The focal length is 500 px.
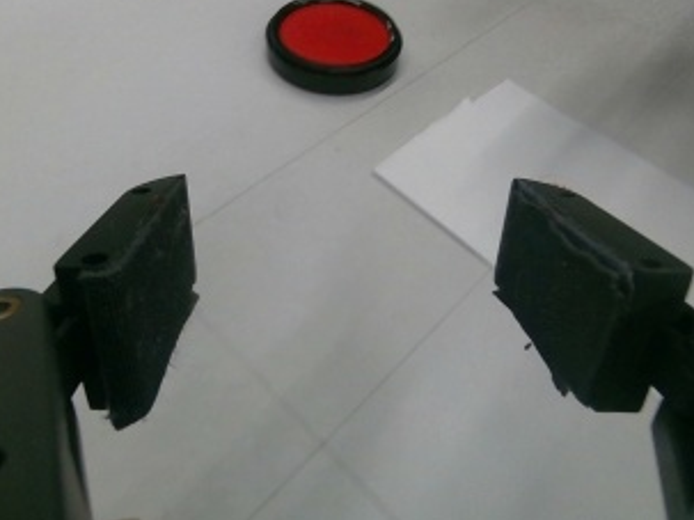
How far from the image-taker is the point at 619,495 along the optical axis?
0.153 m

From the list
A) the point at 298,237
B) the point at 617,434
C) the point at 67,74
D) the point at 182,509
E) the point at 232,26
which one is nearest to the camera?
the point at 182,509

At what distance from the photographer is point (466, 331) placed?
0.178 meters

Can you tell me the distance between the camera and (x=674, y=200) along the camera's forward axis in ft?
0.741

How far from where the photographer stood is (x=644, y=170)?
0.770 feet

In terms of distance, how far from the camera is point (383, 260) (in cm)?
19.1

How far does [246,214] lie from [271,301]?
0.041 meters

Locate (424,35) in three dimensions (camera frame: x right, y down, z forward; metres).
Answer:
(0.043, -0.125, 0.279)

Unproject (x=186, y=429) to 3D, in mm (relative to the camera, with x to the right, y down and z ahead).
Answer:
(-49, 52, 148)

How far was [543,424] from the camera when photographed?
0.163 m

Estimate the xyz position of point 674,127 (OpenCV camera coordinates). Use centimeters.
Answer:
(16.1, -6.6, 25.5)

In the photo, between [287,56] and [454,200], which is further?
[287,56]

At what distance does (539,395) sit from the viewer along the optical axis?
16.8 centimetres

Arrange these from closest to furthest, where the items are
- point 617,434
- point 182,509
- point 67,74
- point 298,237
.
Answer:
point 182,509
point 617,434
point 298,237
point 67,74

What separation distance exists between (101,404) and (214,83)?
0.641ft

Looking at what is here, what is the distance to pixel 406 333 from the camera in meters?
0.175

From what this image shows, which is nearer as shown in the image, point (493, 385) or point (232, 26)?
point (493, 385)

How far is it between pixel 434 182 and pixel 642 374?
0.147 metres

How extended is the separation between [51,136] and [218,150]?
0.241ft

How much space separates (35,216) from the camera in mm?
184

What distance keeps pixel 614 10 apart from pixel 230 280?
0.964 ft

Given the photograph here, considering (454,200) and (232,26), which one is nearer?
(454,200)

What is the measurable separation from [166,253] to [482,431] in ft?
0.381
